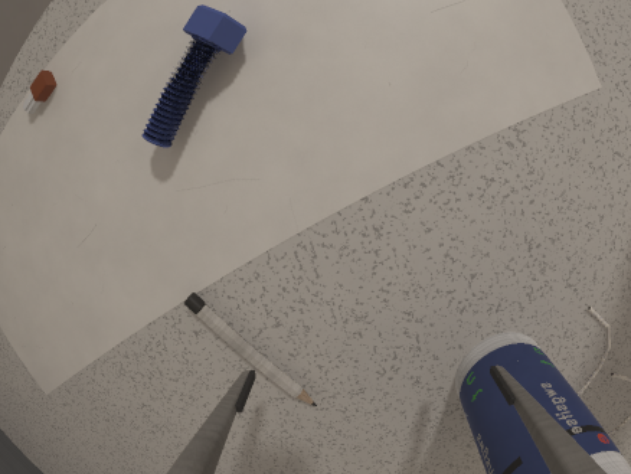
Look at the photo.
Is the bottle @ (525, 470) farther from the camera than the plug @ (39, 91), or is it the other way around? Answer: The plug.
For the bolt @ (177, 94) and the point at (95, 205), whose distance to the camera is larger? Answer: The point at (95, 205).
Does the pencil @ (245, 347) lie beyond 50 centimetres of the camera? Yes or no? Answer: No.
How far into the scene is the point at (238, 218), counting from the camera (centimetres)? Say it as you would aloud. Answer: Twenty centimetres.
